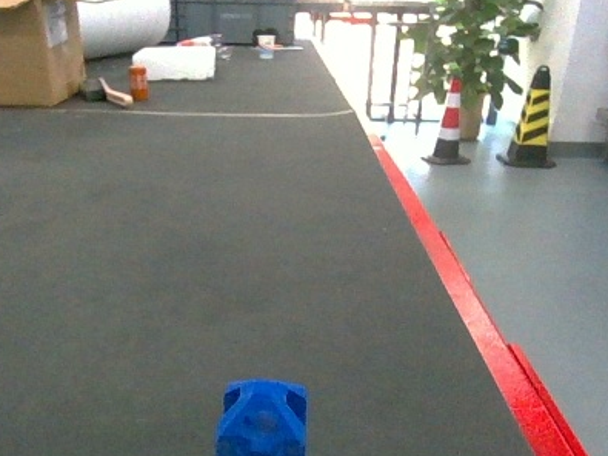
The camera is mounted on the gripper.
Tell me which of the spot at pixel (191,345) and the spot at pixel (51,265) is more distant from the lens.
spot at pixel (51,265)

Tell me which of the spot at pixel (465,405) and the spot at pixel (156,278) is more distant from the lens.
spot at pixel (156,278)

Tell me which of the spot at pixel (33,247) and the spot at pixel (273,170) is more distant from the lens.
spot at pixel (273,170)

